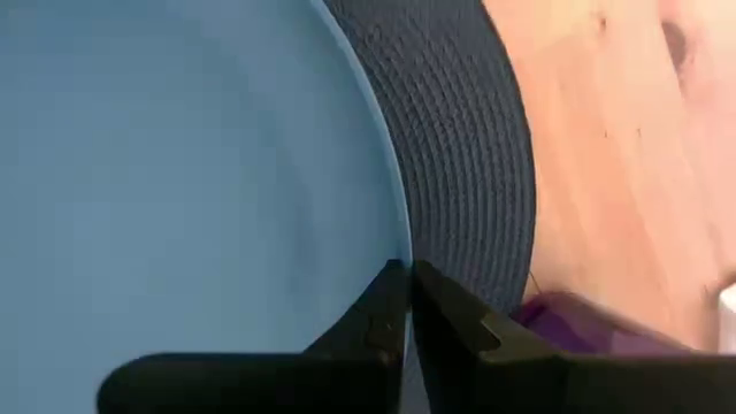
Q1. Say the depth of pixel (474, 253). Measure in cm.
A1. It's about 19.2cm away.

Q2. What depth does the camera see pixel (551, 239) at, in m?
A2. It's roughly 0.199m from the lens.

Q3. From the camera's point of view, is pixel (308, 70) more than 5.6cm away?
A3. yes

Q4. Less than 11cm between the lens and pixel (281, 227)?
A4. no

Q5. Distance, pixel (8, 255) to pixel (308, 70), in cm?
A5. approx 15.0cm

